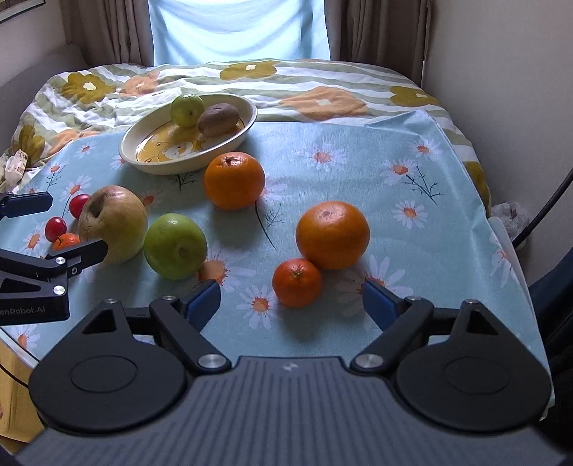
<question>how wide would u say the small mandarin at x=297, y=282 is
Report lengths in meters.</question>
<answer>I'd say 0.036 m.</answer>
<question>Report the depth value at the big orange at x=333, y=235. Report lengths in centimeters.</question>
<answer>It's 19.2 cm away.</answer>
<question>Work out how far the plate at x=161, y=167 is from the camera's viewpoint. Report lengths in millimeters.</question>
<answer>The camera is 272 mm from the plate at x=161, y=167.</answer>
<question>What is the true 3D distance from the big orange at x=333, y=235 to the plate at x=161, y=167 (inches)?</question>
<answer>My estimate is 8.1 in.</answer>
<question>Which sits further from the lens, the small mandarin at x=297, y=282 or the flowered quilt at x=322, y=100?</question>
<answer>It's the flowered quilt.</answer>
